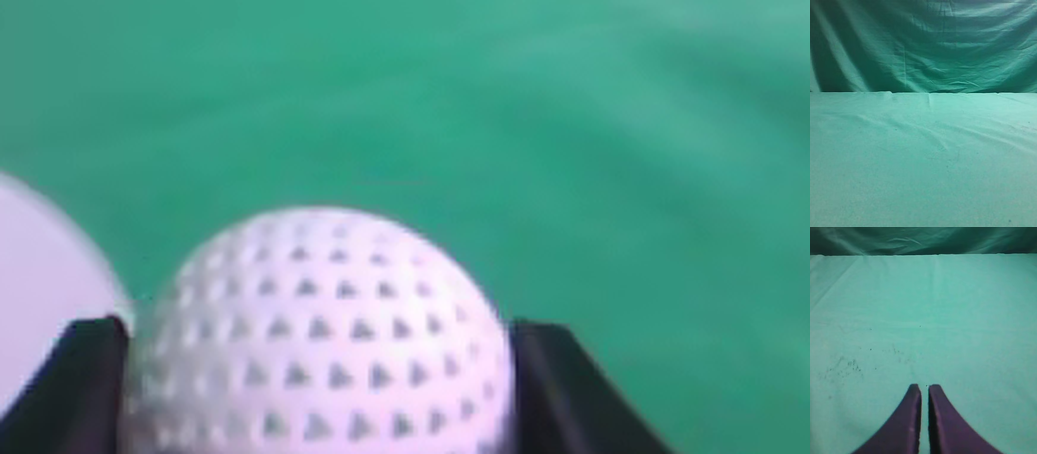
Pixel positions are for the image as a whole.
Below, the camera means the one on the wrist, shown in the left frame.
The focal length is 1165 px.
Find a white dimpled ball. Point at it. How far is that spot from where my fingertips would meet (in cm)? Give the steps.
Where the fingertips would meet: pixel (325, 416), depth ≈ 12.0 cm
White dimpled ball: pixel (317, 416), depth ≈ 10.1 cm
Ahead = object depth - fingertip depth = 10.1 - 12.0 = -1.9 cm
Right of the fingertips ≈ -0.1 cm
Down from the fingertips ≈ -0.5 cm
Distance = sqrt(ahead^2 + right^2 + down^2) = sqrt((-1.9)^2 + (-0.1)^2 + (-0.5)^2) = 2.0 cm
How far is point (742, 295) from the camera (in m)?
0.268
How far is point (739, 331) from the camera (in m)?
0.267
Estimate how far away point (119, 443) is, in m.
0.100
